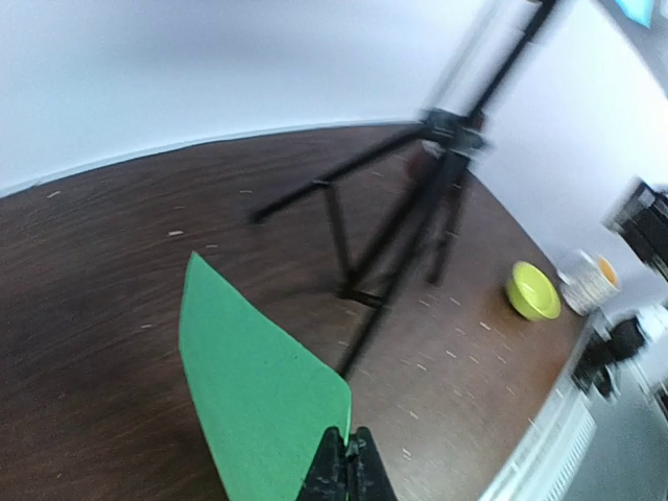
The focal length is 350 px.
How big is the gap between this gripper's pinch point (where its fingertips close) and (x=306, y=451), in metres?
0.029

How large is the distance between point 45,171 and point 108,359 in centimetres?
33.6

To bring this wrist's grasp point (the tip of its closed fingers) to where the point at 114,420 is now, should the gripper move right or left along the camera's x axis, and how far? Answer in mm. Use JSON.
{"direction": "left", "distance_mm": 237}

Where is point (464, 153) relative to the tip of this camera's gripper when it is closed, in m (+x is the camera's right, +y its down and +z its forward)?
(0.097, -0.139, 0.169)

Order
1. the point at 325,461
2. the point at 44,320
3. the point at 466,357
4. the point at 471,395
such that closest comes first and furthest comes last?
the point at 325,461 → the point at 44,320 → the point at 471,395 → the point at 466,357

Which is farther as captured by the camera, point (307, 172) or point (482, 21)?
point (482, 21)

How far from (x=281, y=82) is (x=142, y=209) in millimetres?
346

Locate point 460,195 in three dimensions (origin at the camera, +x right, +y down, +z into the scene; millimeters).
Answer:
(128, -71, 363)

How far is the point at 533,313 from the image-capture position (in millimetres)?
574

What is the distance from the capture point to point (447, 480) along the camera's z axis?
37.6 centimetres

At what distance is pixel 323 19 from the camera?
0.527 metres

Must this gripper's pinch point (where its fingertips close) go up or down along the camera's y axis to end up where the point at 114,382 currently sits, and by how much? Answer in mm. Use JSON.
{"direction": "down", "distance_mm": 77}

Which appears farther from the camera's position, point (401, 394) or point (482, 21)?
point (482, 21)

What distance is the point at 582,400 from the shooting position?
0.539 metres

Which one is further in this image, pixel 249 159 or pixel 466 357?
pixel 249 159

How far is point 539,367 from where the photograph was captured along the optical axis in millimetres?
549

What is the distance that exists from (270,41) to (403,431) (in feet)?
2.048

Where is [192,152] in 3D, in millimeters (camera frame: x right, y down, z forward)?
(-256, -184, 542)

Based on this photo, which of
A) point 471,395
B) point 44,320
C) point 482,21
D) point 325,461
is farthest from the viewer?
point 482,21

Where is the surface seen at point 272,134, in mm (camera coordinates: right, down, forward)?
(-137, -248, 648)

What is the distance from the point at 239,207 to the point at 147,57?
273mm

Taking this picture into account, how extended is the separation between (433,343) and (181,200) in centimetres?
42.9

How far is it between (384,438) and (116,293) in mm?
368

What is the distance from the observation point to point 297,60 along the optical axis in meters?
0.573

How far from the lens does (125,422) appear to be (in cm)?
29.0

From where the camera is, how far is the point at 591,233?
2.380 ft

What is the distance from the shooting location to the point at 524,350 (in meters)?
0.561
